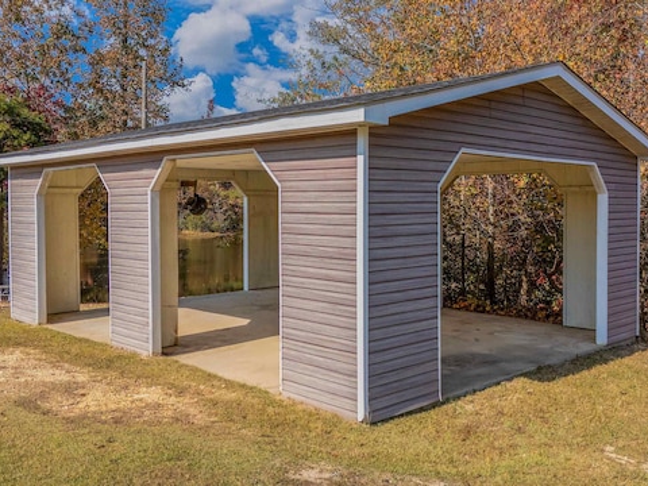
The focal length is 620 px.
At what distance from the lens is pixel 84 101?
16.3 m

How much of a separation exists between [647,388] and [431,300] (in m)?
2.32

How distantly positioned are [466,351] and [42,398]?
4.29 metres

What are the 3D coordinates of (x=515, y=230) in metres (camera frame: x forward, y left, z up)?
(10.03, -3.12, 0.21)

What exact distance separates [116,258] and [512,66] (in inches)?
288

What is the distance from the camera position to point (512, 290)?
10120mm

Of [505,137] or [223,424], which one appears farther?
[505,137]

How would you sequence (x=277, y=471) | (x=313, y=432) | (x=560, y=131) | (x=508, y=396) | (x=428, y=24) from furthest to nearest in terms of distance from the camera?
(x=428, y=24)
(x=560, y=131)
(x=508, y=396)
(x=313, y=432)
(x=277, y=471)

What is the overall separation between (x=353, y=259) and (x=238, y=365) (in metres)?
2.28

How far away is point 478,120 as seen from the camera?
547cm

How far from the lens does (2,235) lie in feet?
37.3

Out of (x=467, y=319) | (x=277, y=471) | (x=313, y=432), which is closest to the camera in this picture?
(x=277, y=471)

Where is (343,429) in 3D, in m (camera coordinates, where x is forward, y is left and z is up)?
(4.44, -0.14, -1.34)

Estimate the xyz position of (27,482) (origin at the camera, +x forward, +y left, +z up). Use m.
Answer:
(3.53, 1.66, -1.34)

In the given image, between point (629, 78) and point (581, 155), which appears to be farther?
point (629, 78)

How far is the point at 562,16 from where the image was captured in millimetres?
11416

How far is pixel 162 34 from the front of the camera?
18043 mm

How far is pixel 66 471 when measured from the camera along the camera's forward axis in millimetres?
3661

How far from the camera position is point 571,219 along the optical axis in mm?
8338

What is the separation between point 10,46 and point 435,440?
1561cm

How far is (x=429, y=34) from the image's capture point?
41.4 ft

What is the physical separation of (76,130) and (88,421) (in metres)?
10.9

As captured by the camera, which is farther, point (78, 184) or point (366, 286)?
point (78, 184)
